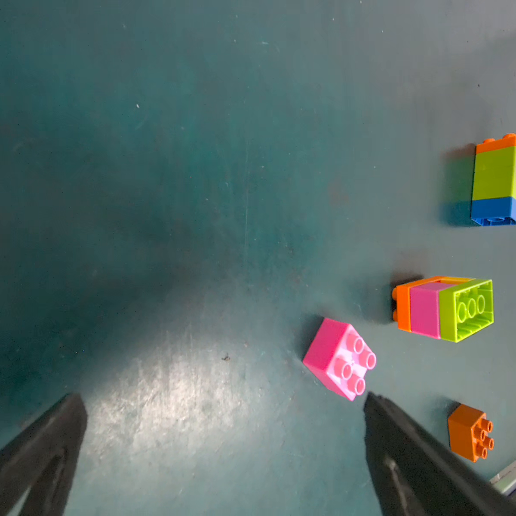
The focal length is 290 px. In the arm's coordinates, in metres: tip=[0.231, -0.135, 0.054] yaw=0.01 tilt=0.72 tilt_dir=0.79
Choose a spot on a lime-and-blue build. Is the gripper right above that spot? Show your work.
Lime-and-blue build: at (505, 160)
Going straight down, the gripper lands at: (177, 369)
Gap right in the picture ≈ 0.321 m
Gap up in the picture ≈ 0.133 m
Picture right, in the arm's axes = (cos(yaw), sin(yaw)) = (cos(0.01), sin(0.01)) = (1.000, 0.010)
Picture up, in the arm's axes = (-sin(yaw), cos(yaw)) = (-0.010, 1.000)
Move = gap right × picture right + gap up × picture up = 0.321 × (1.000, 0.010) + 0.133 × (-0.010, 1.000) = (0.320, 0.136) m
New position = tip + move = (0.231, -0.135) + (0.320, 0.136) = (0.551, 0.001) m
Length of the move = √(0.320² + 0.136²) = 0.348 m
Lined up (within 0.02 m)? 0.348 ≥ 0.02, so no
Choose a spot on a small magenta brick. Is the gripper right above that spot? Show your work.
Small magenta brick: at (339, 359)
Going straight down, the gripper lands at: (177, 369)
Gap right in the picture ≈ 0.090 m
Gap up in the picture ≈ -0.007 m (measured in the arm's xy plane; from this camera angle, the point appears above the landing spot)
Picture right, in the arm's axes = (cos(yaw), sin(yaw)) = (cos(0.01), sin(0.01)) = (1.000, 0.010)
Picture up, in the arm's axes = (-sin(yaw), cos(yaw)) = (-0.010, 1.000)
Move = gap right × picture right + gap up × picture up = 0.090 × (1.000, 0.010) + (-0.007) × (-0.010, 1.000) = (0.090, -0.006) m
New position = tip + move = (0.231, -0.135) + (0.090, -0.006) = (0.321, -0.141) m
Length of the move = √(0.090² + (-0.006)²) = 0.090 m
Lined up (within 0.02 m)? 0.090 ≥ 0.02, so no
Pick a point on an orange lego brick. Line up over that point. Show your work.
Orange lego brick: at (470, 427)
Going straight down, the gripper lands at: (177, 369)
Gap right in the picture ≈ 0.266 m
Gap up in the picture ≈ -0.094 m
Picture right, in the arm's axes = (cos(yaw), sin(yaw)) = (cos(0.01), sin(0.01)) = (1.000, 0.010)
Picture up, in the arm's axes = (-sin(yaw), cos(yaw)) = (-0.010, 1.000)
Move = gap right × picture right + gap up × picture up = 0.266 × (1.000, 0.010) + (-0.094) × (-0.010, 1.000) = (0.267, -0.091) m
New position = tip + move = (0.231, -0.135) + (0.267, -0.091) = (0.498, -0.226) m
Length of the move = √(0.267² + (-0.091)²) = 0.282 m
Already lined up (within 0.02 m)? 0.282 ≥ 0.02, so no
